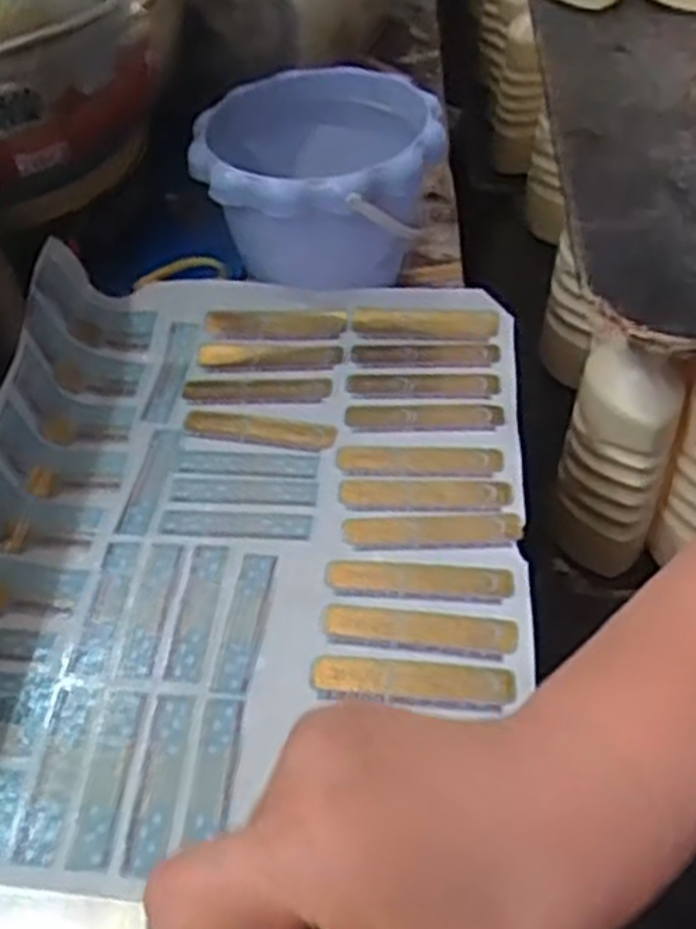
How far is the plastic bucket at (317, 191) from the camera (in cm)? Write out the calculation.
Endpoints: (187, 153), (446, 153)
Actual span ≈ 17.3 cm
Span in the image = 446 − 187 = 259 px
Focal length ≈ 970 px
Distance from the camera = focal length × actual span / span in the image = 970 × 17.3 / 259 = 64.8 cm
